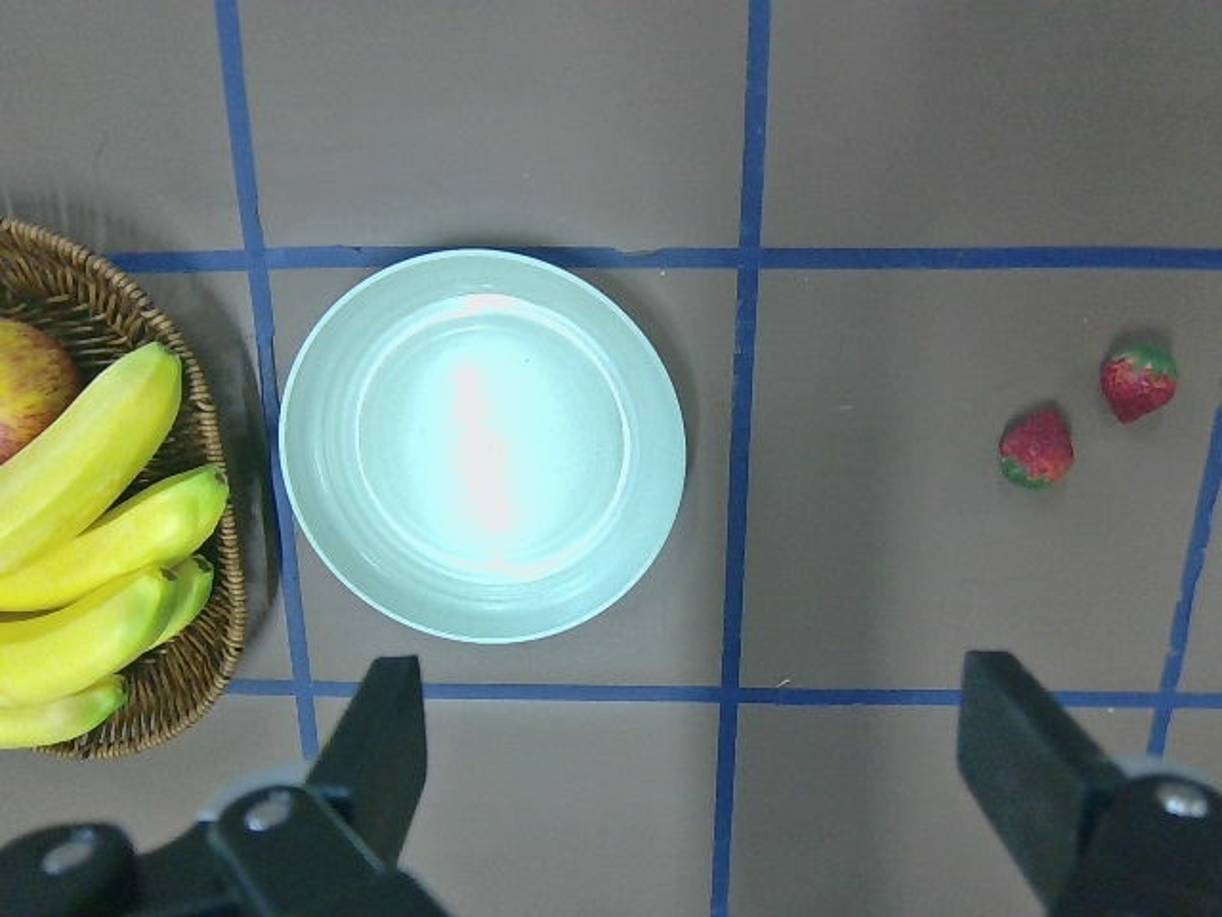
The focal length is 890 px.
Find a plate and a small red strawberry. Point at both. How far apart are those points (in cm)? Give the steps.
Plate: pixel (485, 449), depth ≈ 44.8 cm
Small red strawberry: pixel (1138, 377), depth ≈ 41.3 cm
Difference in the image plane ≈ 31.0 cm
Depth difference = 44.8 - 41.3 = 3.5 cm
Total distance = √(difference in the image plane² + depth difference²) = √(31.0² + 3.5²) = 31.2 cm
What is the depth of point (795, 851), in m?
0.52
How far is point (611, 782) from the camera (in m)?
0.51
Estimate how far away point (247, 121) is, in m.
0.41
